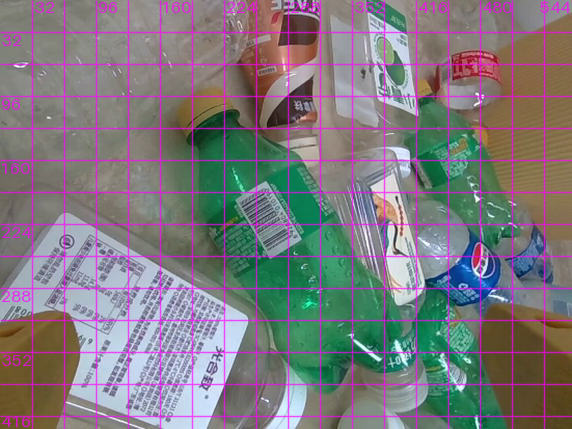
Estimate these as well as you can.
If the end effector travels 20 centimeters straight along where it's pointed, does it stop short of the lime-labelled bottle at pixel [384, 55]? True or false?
True.

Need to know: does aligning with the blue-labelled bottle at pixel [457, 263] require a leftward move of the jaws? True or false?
False.

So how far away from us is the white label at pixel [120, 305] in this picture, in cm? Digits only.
15.2

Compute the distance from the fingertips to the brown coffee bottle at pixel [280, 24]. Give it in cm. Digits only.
18.3

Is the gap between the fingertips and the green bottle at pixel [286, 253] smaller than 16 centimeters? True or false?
True.

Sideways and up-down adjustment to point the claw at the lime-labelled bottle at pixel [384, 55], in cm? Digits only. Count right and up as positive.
8.5, 1.9

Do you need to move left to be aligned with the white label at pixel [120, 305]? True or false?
True.

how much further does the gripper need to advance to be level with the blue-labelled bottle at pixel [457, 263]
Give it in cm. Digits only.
17.0

